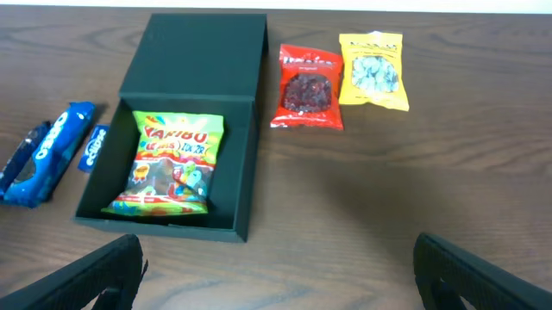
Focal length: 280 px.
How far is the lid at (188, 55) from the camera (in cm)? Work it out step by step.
True span: about 19.9 cm
Opposite edges: (135, 54), (261, 57)
Span in the image = sqrt((261 - 135)^2 + (57 - 54)^2) = 126 px
Distance from the camera = focal length * true span / span in the image = 280 * 19.9 / 126 = 44.2 cm
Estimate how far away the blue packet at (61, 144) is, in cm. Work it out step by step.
True span: about 17.8 cm
Opposite edges: (20, 204), (91, 103)
Span in the image = sqrt((91 - 20)^2 + (204 - 103)^2) = 123 px
Distance from the camera = focal length * true span / span in the image = 280 * 17.8 / 123 = 40.5 cm
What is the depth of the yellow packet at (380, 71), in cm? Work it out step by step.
True span: about 9.7 cm
Opposite edges: (344, 71), (401, 71)
Span in the image = 401 - 344 = 57 px
Distance from the camera = focal length * true span / span in the image = 280 * 9.7 / 57 = 47.6 cm
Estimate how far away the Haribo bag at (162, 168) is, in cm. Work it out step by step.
True span: about 15.6 cm
Opposite edges: (153, 215), (174, 113)
Span in the image = sqrt((174 - 153)^2 + (215 - 113)^2) = 104 px
Distance from the camera = focal length * true span / span in the image = 280 * 15.6 / 104 = 42.0 cm
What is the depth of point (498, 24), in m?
0.54
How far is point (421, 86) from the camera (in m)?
0.48
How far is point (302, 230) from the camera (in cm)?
38.6
